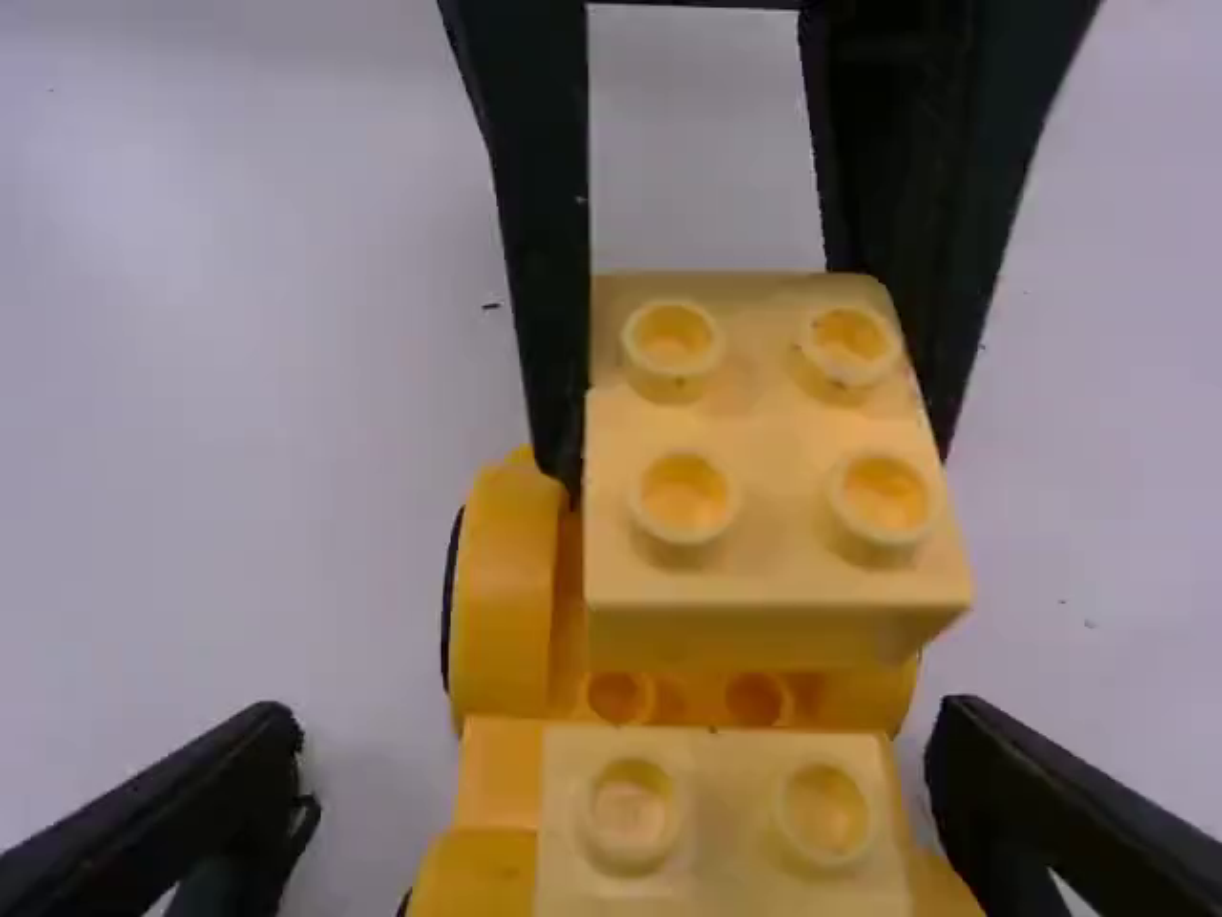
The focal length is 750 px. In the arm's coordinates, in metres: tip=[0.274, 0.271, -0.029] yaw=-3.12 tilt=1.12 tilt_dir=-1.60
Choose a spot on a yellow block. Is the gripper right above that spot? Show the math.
Yellow block: at (764, 411)
Spot straight below the gripper: (618, 742)
Offset right in the image ≈ 0.009 m
Offset up in the image ≈ 0.016 m
Image right, in the arm's axes = (cos(yaw), sin(yaw)) = (cos(-3.12), sin(-3.12)) = (-1.000, -0.022)
Image up, in the arm's axes = (-sin(yaw), cos(yaw)) = (0.022, -1.000)
Move = offset right × image right + offset up × image up = 0.009 × (-1.000, -0.022) + 0.016 × (0.022, -1.000) = (-0.009, -0.016) m
Goal = tip + move = (0.274, 0.271) + (-0.009, -0.016) = (0.265, 0.255) m
Length of the move = √((-0.009)² + (-0.016)²) = 0.018 m
Lined up (within 0.02 m)? 0.018 < 0.02, so yes
